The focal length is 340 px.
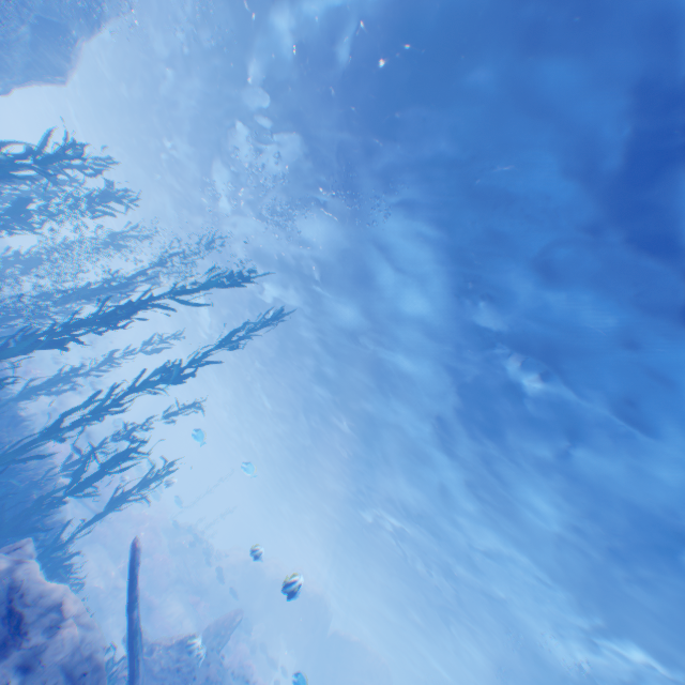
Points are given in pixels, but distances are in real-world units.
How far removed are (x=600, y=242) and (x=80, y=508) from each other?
25620 millimetres

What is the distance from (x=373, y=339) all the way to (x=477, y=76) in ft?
30.5

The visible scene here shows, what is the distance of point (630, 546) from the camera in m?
10.3

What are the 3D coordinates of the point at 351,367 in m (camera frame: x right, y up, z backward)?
(0.45, -1.24, -16.94)

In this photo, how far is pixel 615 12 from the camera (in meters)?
5.88

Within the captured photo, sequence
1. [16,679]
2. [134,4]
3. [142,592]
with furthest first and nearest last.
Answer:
1. [142,592]
2. [134,4]
3. [16,679]

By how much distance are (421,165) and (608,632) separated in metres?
17.5

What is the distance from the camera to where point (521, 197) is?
8188mm

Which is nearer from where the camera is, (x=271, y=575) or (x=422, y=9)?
(x=422, y=9)

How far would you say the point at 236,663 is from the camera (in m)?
19.4

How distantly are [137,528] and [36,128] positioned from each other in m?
56.5

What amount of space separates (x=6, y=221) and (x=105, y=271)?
205 ft

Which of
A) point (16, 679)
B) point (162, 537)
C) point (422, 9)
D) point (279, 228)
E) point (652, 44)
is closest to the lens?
point (16, 679)

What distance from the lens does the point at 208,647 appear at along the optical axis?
1320 centimetres

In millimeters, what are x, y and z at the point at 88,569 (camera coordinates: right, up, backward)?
(-12675, -11341, -17078)

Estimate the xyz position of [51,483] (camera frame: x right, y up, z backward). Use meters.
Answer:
(-9.83, -4.76, -11.59)

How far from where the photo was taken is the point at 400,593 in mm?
26188

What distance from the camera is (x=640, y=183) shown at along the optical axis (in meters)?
6.61

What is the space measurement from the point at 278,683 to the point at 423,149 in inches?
1044

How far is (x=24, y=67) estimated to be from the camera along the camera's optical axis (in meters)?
10.6

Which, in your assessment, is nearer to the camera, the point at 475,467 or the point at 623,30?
the point at 623,30

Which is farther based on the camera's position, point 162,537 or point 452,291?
point 162,537

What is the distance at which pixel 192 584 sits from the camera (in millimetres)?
22234
